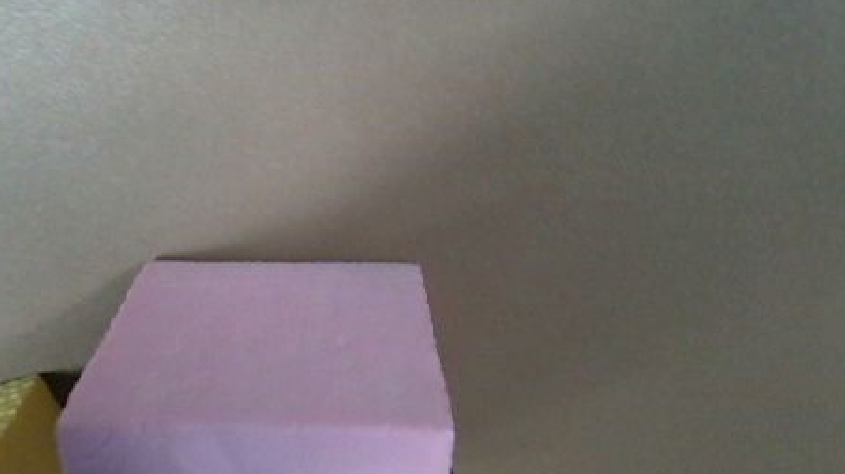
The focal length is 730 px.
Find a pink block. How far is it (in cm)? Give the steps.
Location: (255, 433)
Edge pixels: (62, 462), (450, 462)
Size in pixels = 450 − 62 = 388 px
Actual size ≈ 6.1 cm
Depth = focal length × actual size / size in pixels = 730 × 6.1 / 388 = 11.5 cm
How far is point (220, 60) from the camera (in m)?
0.151
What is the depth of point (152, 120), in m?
0.156
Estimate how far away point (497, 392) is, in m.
0.180
